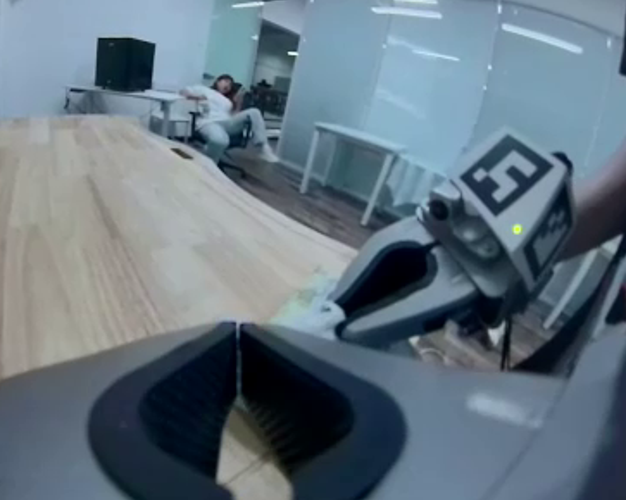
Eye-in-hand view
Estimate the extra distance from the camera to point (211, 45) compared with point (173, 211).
232 centimetres
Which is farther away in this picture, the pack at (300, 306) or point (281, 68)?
point (281, 68)
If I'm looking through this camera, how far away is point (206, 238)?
36 centimetres
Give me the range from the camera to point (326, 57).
279 centimetres
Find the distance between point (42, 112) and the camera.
147 centimetres
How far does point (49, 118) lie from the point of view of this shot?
61 centimetres
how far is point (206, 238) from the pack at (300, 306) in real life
21 centimetres
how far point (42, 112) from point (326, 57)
349 centimetres
